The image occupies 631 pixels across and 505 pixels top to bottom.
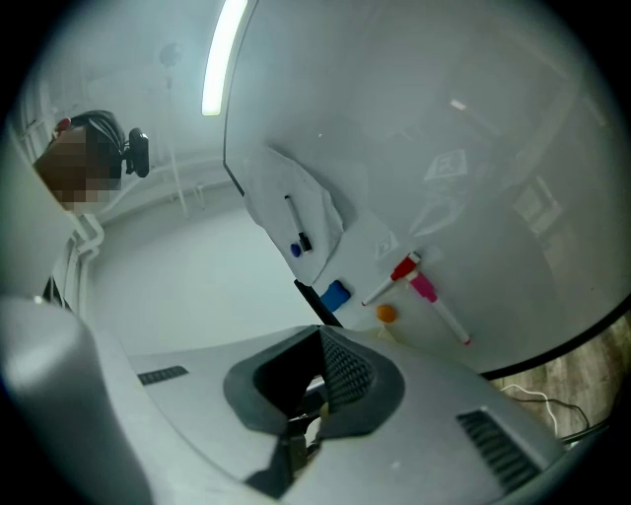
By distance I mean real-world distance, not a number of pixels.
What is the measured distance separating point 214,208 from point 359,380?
2537 millimetres

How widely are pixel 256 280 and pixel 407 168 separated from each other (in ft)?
5.91

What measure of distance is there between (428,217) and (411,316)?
127mm

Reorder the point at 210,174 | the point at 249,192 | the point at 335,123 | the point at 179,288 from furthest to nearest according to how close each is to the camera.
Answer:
the point at 210,174 > the point at 179,288 > the point at 249,192 > the point at 335,123

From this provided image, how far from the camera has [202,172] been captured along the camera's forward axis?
172.2 cm

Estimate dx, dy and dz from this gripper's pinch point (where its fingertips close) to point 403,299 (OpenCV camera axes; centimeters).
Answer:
(11.8, 0.7, 6.4)

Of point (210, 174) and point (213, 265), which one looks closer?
point (213, 265)

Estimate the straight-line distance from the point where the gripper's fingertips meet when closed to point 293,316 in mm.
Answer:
1677

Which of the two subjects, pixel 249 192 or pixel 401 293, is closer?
pixel 401 293

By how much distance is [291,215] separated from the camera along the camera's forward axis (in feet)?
0.90

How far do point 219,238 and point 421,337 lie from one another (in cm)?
215.2

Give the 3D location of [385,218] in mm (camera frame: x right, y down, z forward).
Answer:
(76, -38, 156)

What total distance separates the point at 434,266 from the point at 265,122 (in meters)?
0.38

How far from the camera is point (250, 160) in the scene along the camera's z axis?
0.29 m

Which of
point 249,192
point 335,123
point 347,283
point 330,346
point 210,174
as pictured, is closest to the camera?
point 330,346

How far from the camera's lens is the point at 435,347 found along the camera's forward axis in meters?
0.15

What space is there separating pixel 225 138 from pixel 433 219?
2.289 feet

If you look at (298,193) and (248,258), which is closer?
(298,193)

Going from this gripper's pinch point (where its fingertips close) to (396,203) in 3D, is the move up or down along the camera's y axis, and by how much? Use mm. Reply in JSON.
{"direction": "up", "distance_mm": 103}

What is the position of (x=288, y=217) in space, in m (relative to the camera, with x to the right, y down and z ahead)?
(-0.058, -0.070, 0.296)

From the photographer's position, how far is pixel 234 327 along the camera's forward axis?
132.4 centimetres

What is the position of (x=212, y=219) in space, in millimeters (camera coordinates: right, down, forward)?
(-1478, -462, 1835)

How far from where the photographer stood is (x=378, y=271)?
0.612ft

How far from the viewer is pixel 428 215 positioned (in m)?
0.12

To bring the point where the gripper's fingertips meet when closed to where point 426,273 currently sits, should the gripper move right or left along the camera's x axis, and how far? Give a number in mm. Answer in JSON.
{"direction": "right", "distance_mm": 125}

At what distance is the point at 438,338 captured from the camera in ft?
0.47

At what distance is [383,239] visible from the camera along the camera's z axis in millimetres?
167
